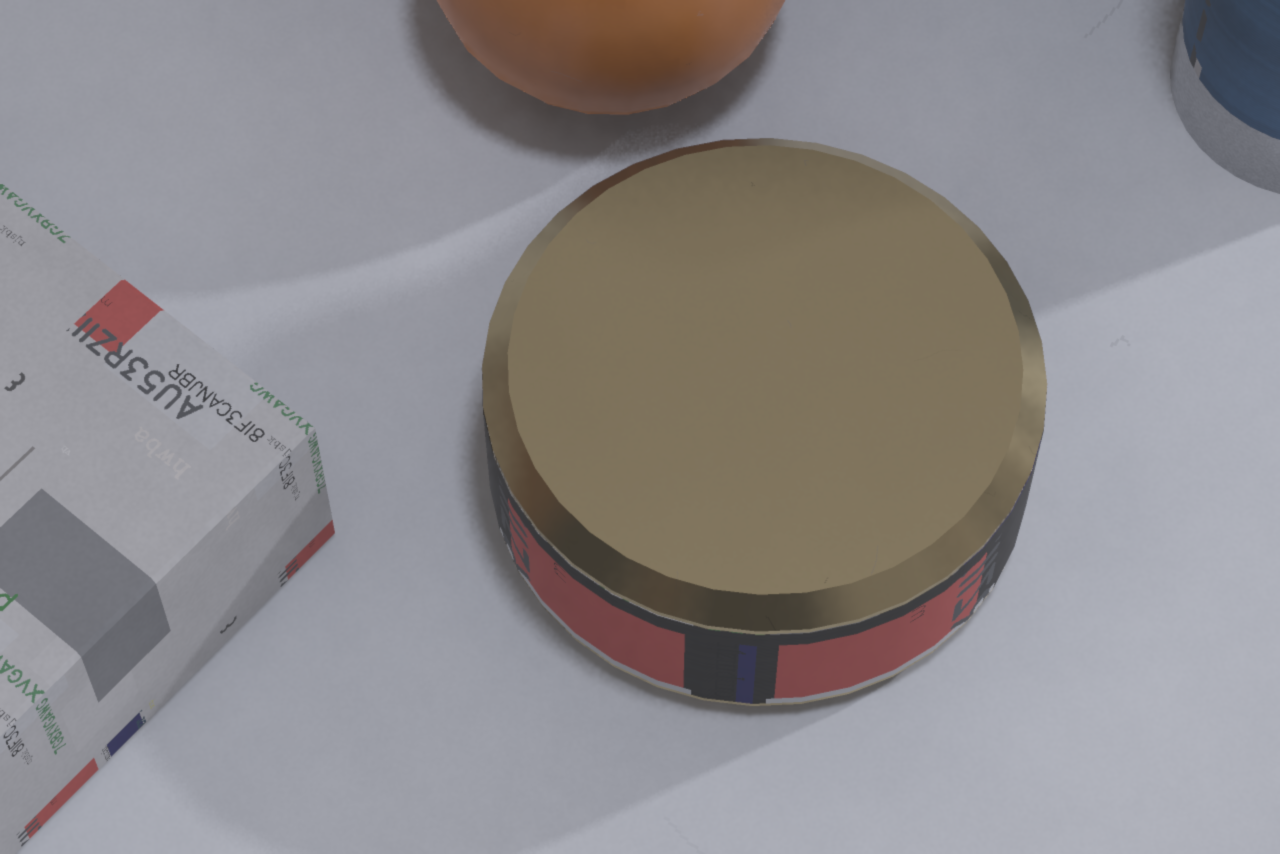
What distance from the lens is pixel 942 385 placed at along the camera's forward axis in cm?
47.3

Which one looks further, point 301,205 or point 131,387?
point 301,205

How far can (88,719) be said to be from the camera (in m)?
0.467

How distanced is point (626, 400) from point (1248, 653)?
105mm

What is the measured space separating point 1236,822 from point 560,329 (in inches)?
4.94

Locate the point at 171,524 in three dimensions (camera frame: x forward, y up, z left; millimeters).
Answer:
(461, -14, 68)

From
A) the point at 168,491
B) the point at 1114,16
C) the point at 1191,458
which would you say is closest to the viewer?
the point at 168,491

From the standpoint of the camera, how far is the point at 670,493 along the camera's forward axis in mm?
465

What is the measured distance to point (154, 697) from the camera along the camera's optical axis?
1.580 ft

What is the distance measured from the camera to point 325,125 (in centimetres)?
53.7

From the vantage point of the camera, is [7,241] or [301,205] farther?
[301,205]

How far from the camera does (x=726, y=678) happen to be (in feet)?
1.556

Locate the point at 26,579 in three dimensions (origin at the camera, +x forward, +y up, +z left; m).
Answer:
(0.457, -0.022, 0.088)

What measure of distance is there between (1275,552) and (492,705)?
12.5 centimetres

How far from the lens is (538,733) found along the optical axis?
485 millimetres

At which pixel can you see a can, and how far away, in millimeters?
(762, 419), 471 millimeters

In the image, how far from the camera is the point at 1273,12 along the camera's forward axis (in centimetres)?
49.3

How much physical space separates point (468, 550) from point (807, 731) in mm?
61
